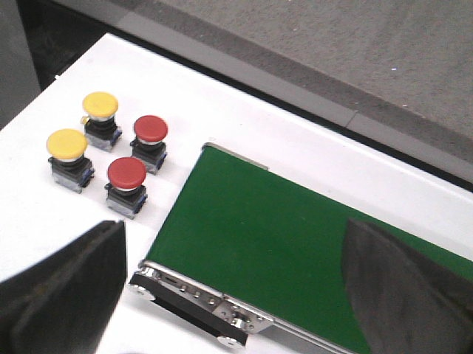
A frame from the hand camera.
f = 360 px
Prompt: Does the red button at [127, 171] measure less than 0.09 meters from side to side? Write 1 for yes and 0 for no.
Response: 1

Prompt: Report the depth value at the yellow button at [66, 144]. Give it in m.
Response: 0.368

